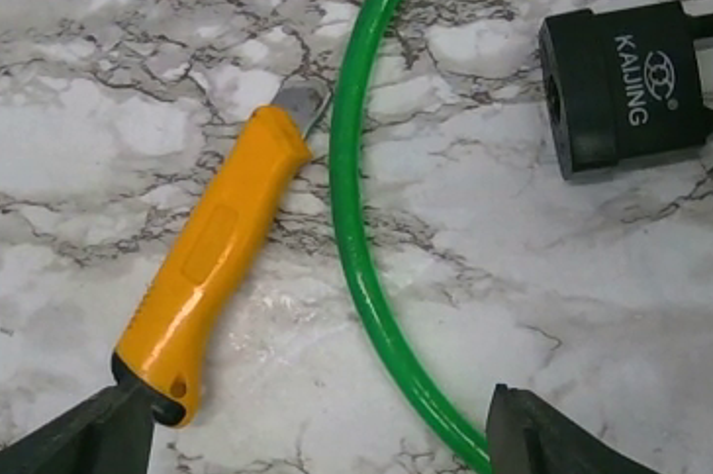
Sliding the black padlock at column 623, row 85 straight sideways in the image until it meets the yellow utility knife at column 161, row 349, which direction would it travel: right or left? left
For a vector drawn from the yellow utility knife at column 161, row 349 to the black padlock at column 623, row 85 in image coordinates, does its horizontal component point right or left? right
